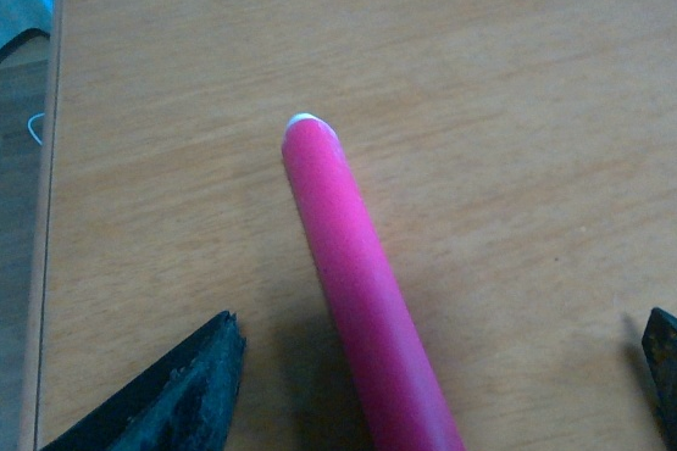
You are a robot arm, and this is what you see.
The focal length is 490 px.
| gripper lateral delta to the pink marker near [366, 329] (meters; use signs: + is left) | 0.013 |
